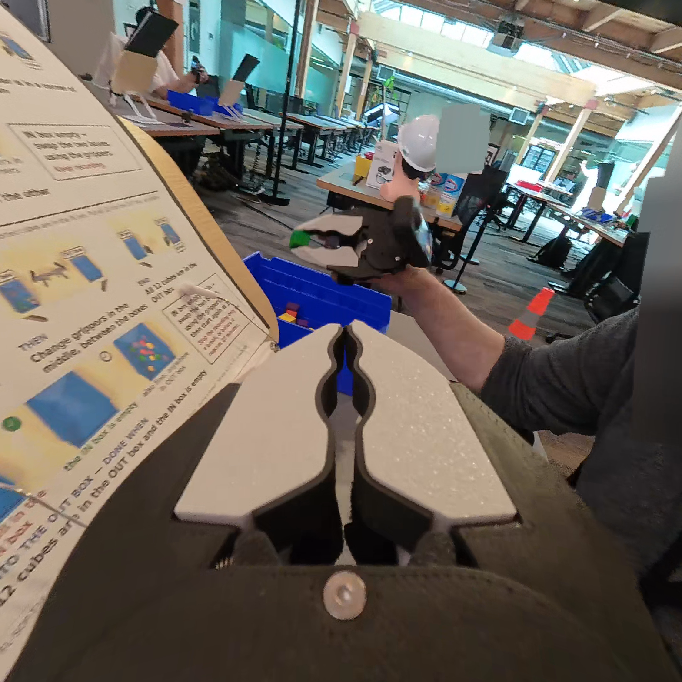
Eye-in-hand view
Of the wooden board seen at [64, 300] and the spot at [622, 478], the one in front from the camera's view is the wooden board seen at [64, 300].
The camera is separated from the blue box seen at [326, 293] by 70.4 centimetres.
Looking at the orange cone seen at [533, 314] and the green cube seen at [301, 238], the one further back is the orange cone.
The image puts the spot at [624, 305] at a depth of 226.5 centimetres.
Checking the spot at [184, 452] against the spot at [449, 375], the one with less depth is the spot at [184, 452].
